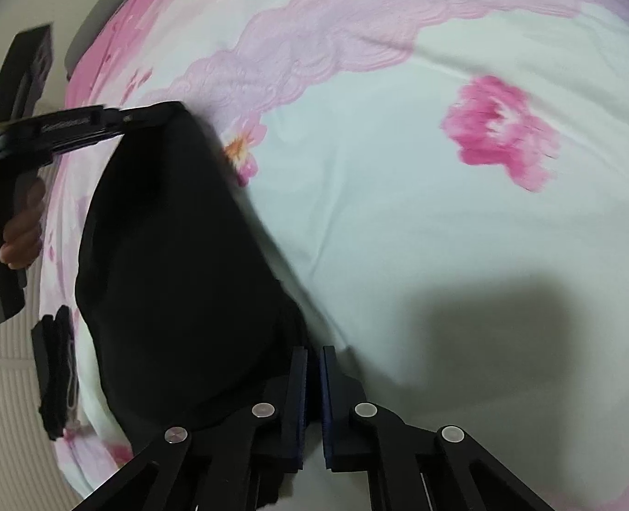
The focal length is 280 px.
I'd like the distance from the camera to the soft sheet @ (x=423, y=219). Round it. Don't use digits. Thirteen centimetres
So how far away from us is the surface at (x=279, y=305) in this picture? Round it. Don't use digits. Fourteen centimetres
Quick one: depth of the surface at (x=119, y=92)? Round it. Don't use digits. Thirty-four centimetres
